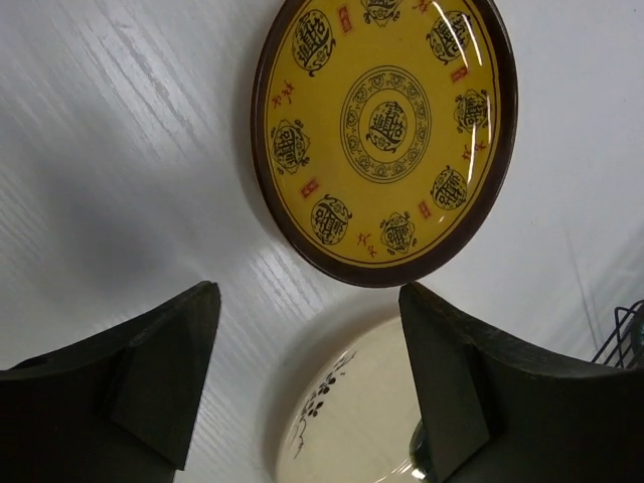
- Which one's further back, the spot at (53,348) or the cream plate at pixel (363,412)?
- The cream plate at pixel (363,412).
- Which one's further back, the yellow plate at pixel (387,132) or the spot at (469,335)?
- The yellow plate at pixel (387,132).
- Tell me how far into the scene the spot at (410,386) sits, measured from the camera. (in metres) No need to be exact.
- About 0.25 metres.
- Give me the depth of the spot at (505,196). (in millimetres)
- About 251 millimetres.
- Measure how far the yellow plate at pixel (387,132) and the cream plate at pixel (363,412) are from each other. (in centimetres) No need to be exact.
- About 16 centimetres.
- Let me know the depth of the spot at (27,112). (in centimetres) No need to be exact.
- About 13 centimetres.
